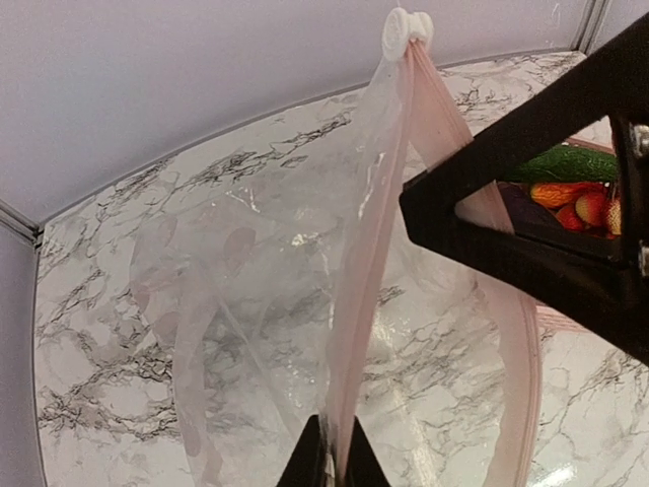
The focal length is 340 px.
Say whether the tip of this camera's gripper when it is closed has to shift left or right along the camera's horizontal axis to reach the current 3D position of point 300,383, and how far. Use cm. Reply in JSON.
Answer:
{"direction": "left", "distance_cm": 3.0}

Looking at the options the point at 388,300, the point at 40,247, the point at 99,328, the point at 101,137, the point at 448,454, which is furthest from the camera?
the point at 40,247

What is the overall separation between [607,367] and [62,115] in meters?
0.781

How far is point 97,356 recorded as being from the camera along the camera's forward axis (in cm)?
36.5

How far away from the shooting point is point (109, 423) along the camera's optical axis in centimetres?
32.6

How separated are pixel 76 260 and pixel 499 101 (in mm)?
700

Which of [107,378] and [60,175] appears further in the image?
[60,175]

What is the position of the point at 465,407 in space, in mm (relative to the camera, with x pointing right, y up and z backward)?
(130, -151, -290)

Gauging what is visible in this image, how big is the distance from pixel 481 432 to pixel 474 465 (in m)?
0.033

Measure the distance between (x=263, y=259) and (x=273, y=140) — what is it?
186mm

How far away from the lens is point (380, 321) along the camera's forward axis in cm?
33.9

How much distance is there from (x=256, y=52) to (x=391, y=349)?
0.418 metres

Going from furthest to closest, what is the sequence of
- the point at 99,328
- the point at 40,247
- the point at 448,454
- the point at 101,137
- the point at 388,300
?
1. the point at 40,247
2. the point at 101,137
3. the point at 99,328
4. the point at 388,300
5. the point at 448,454

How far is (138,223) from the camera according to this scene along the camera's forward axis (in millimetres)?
444

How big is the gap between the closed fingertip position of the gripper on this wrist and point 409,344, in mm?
248

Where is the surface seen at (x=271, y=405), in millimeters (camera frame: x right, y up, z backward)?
(-59, -152, -311)

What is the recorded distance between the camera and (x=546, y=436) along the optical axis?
260mm

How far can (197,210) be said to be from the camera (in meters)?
0.431

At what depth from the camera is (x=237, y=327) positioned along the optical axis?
0.353 m

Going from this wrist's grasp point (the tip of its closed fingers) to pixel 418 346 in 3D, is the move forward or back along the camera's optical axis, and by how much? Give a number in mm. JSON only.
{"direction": "forward", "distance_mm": 230}

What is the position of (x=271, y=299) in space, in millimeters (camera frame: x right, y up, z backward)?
(-63, -53, -358)

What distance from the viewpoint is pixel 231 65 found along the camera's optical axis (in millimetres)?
423

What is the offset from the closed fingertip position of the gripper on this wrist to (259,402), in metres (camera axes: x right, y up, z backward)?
(-0.072, -0.098, -0.221)

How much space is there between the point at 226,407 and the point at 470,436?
24.5cm

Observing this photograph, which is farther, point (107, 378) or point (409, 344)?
point (107, 378)

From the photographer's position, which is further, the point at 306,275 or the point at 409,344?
the point at 306,275

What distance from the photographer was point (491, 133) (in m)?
0.063
